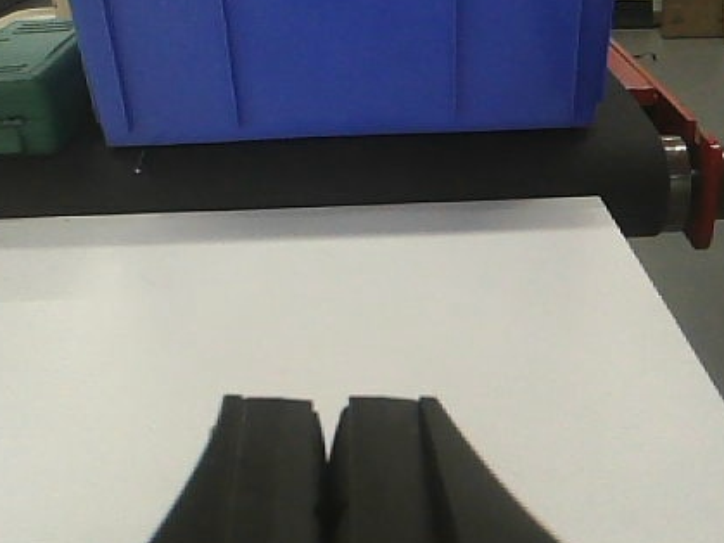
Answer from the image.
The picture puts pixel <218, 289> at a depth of 61 centimetres.
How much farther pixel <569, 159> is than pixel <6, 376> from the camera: 20 centimetres.
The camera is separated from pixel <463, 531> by 9 centimetres.
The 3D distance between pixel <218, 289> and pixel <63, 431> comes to 17 centimetres.
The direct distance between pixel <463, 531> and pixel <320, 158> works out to 67 centimetres.
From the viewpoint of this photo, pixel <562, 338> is 53 centimetres away.
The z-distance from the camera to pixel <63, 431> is 47 centimetres.
